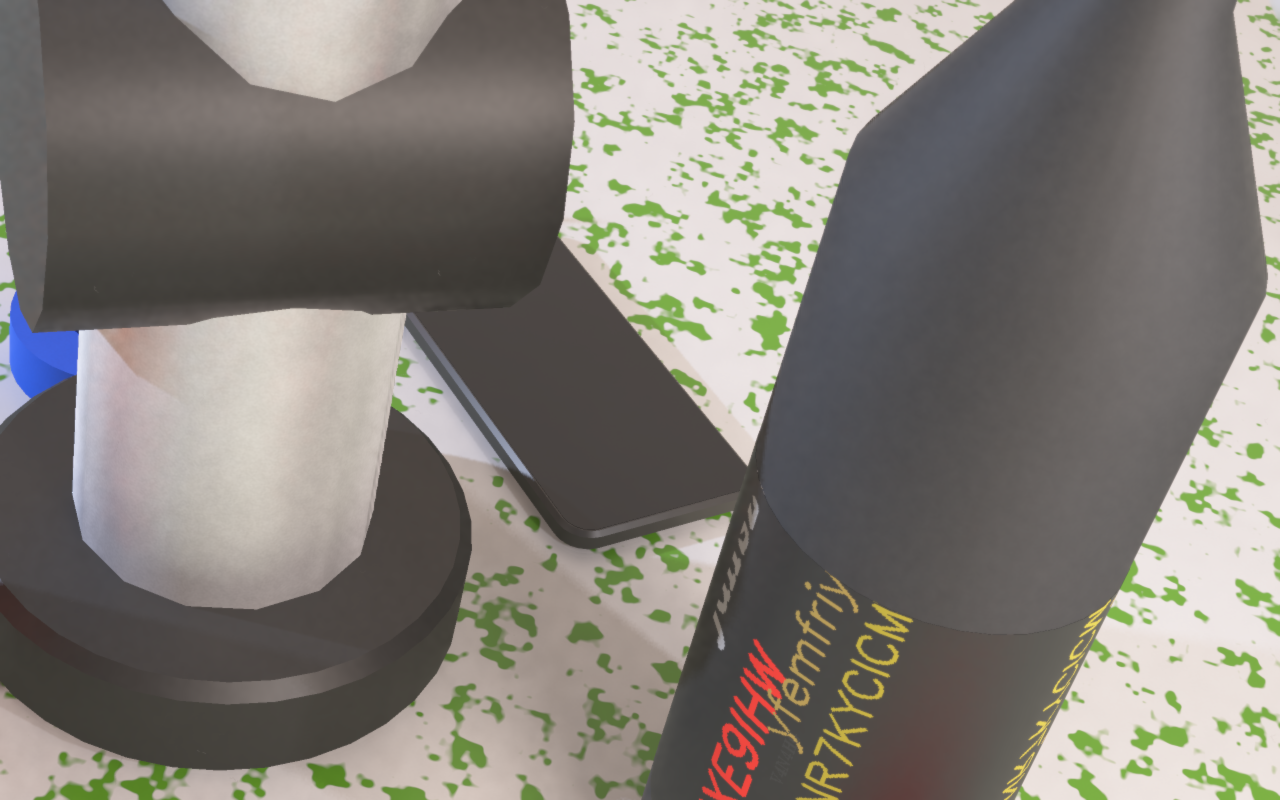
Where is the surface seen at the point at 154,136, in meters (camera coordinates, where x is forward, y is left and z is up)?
(0.444, 0.103, 0.056)

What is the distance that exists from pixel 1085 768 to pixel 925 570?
22.8 cm

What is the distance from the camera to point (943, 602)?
0.43 metres

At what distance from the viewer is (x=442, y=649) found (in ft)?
1.96

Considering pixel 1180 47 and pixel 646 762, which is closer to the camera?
pixel 1180 47

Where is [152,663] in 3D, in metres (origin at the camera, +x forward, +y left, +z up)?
(0.543, 0.127, -0.068)

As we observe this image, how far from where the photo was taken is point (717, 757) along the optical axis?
1.622 ft

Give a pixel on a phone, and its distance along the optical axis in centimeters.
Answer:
(582, 410), 69.6 centimeters

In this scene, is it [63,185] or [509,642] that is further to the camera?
[509,642]

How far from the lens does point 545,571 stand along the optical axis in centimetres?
64.7

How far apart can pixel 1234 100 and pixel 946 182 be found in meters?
0.06

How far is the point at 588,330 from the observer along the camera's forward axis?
73.0cm

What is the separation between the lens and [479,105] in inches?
18.53

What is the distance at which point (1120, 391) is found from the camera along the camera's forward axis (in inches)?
15.64

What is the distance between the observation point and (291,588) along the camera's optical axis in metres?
0.57

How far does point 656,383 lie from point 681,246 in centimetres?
9.5

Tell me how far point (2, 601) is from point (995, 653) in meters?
0.27
